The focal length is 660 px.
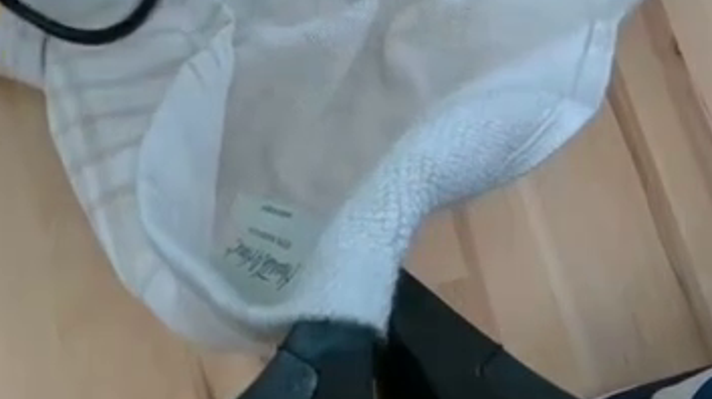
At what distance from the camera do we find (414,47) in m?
0.381

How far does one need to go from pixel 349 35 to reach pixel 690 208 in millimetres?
229

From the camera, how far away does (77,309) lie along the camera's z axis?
33.6 cm

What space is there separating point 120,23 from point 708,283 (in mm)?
369

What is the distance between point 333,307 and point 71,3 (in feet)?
1.081

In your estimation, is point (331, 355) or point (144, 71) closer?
point (331, 355)

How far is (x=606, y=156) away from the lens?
40.4 cm

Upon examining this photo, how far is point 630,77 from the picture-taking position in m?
0.416

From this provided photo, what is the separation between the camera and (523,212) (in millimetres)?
389

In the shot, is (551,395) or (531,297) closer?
(551,395)

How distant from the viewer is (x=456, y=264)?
0.377 m

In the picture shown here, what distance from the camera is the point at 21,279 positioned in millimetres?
334

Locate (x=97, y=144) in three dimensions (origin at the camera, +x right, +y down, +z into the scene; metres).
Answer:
(-0.138, -0.030, 0.340)

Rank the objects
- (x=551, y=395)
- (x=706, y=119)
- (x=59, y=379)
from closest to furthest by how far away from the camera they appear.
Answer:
(x=551, y=395) → (x=59, y=379) → (x=706, y=119)

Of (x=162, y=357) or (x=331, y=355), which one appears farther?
(x=162, y=357)

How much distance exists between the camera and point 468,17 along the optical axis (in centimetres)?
38.8

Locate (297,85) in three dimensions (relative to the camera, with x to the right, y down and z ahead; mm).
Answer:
(-34, -65, 370)

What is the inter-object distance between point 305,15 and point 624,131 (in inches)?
8.08

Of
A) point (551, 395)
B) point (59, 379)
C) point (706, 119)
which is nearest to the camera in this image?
point (551, 395)

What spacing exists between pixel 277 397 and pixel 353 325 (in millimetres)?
20

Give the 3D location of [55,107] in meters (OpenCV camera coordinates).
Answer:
(-0.160, -0.049, 0.337)

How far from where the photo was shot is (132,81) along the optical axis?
1.155ft

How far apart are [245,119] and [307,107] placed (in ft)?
0.118
